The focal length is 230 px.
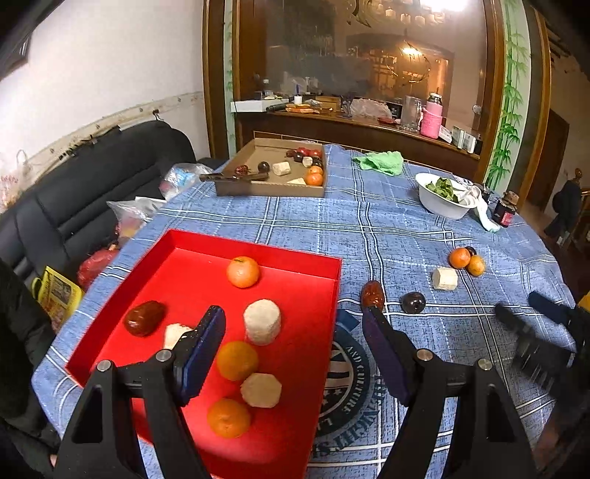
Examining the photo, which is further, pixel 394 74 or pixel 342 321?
pixel 394 74

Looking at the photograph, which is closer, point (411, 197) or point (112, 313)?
point (112, 313)

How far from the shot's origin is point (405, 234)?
0.341m

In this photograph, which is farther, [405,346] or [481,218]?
[481,218]

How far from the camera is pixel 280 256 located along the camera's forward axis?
263 mm

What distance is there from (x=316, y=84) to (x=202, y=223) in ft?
3.377

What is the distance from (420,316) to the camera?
0.225 meters

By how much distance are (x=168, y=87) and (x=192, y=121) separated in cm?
32.4

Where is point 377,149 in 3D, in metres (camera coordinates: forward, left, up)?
(0.807, -0.333, 0.399)

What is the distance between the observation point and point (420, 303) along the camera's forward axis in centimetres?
21.7

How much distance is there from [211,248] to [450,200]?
1.342 feet

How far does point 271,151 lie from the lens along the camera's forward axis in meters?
0.610

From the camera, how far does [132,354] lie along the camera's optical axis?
170mm

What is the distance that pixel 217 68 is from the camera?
992mm

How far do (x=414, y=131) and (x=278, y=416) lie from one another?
0.985 m

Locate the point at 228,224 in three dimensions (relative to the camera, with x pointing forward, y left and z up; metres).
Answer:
(0.351, 0.105, 0.037)

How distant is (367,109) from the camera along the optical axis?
2.919ft
